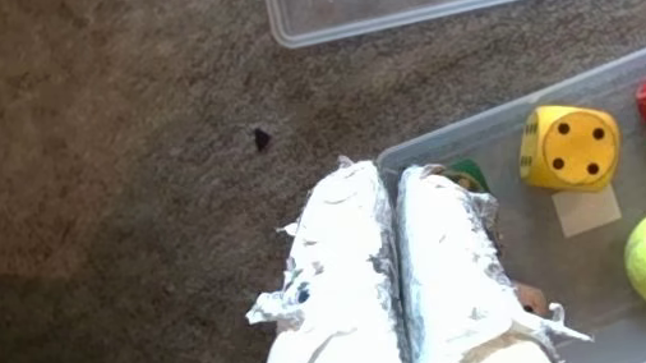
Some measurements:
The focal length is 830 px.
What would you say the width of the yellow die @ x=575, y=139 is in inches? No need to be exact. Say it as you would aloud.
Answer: Two inches.
